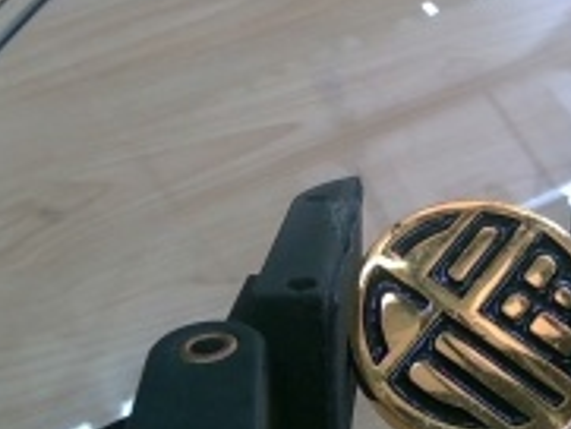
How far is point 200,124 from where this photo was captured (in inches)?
10.80

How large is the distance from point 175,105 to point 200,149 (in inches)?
1.03

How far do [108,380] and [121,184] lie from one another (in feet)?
0.245

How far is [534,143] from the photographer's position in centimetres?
25.6

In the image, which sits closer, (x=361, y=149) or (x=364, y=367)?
(x=364, y=367)

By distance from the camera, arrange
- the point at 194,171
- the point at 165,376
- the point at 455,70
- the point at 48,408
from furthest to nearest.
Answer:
1. the point at 455,70
2. the point at 194,171
3. the point at 48,408
4. the point at 165,376

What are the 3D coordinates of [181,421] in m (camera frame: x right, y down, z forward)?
(-0.009, 0.018, 0.063)

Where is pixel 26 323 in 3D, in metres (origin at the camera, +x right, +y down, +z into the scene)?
(-0.079, 0.034, 0.230)

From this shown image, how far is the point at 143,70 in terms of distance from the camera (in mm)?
295

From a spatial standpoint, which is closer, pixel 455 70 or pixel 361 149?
pixel 361 149

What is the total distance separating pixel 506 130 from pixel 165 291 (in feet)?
0.462

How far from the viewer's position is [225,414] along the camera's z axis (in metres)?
0.063

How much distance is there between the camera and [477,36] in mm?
294

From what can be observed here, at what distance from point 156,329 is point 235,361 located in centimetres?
15.8

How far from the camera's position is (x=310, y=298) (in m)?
0.075

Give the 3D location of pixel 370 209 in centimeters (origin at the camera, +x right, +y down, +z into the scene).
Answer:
(3.1, -0.2, 24.4)

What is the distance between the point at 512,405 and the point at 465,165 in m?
0.182

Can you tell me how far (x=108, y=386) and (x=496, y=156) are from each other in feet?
0.512

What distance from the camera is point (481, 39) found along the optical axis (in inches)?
11.55

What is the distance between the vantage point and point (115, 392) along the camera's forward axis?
213mm

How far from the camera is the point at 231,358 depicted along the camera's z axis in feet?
0.234

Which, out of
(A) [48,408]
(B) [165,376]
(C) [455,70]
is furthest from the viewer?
(C) [455,70]
